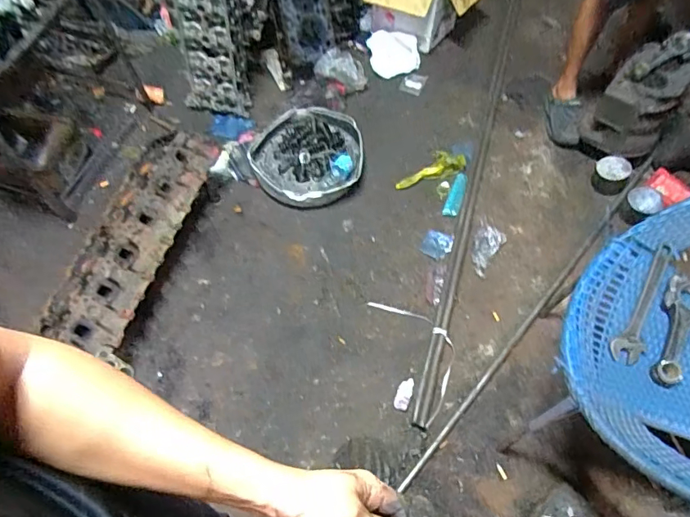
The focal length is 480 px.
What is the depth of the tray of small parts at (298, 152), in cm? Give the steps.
Edges: (247, 157), (364, 157)
Real size across the view ≈ 42.5 cm
Size in pixels = 364 - 247 = 117 px
Distance from the camera = focal length * real size / size in pixels = 480 * 42.5 / 117 = 174.4 cm
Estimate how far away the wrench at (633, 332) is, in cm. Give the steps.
Edges: (674, 252), (618, 361)
Real size across the view ≈ 26.7 cm
Size in pixels = sqrt((674 - 618)^2 + (361 - 252)^2) = 123 px
Distance from the camera = focal length * real size / size in pixels = 480 * 26.7 / 123 = 104.2 cm
